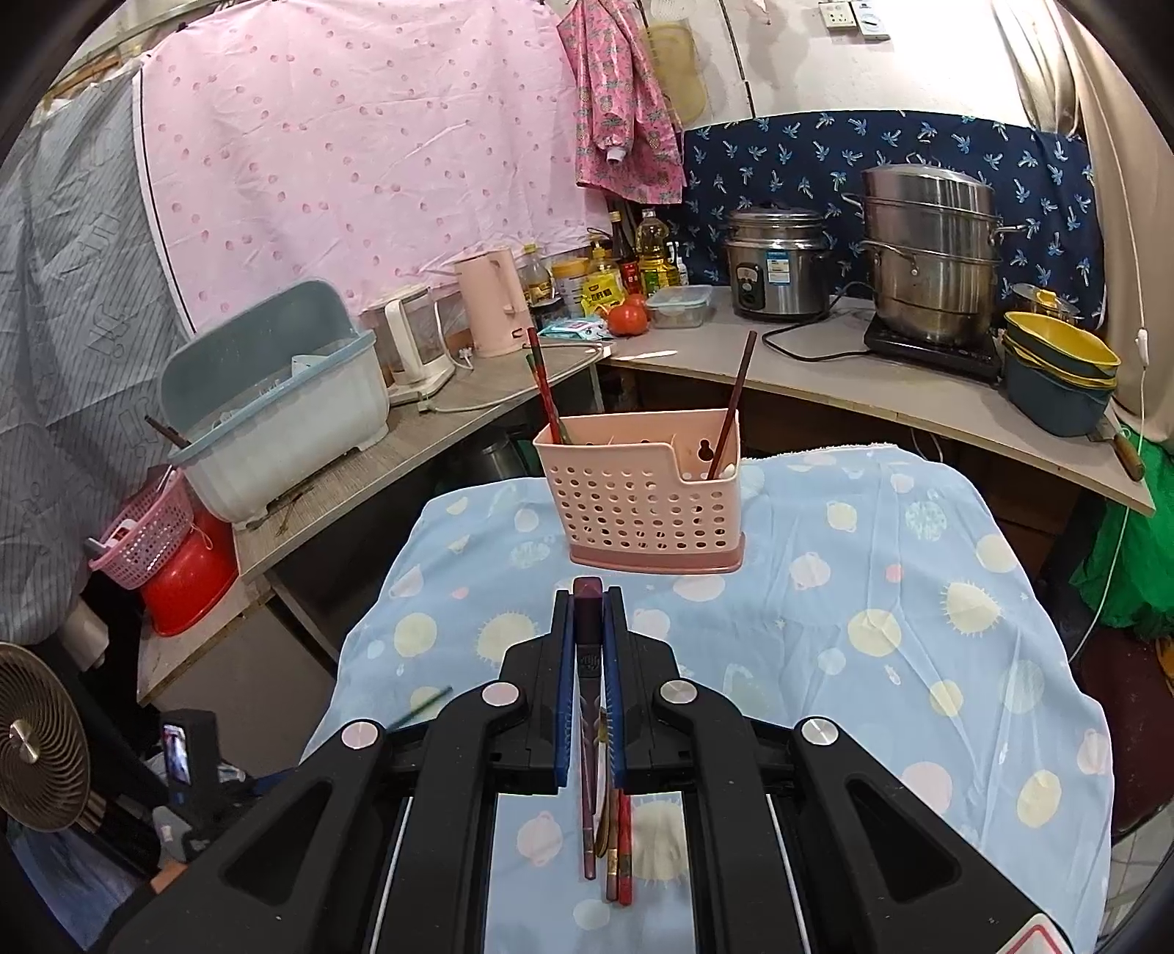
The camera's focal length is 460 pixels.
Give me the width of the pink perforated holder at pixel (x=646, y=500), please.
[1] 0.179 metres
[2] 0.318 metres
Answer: [1] 0.179 metres
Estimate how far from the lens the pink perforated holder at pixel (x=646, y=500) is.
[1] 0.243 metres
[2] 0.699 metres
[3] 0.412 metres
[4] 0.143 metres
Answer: [3] 0.412 metres
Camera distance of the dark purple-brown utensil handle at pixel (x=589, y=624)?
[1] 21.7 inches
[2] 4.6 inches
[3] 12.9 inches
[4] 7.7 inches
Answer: [2] 4.6 inches
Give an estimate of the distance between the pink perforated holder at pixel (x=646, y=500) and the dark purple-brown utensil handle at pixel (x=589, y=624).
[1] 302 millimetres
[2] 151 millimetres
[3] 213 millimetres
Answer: [1] 302 millimetres
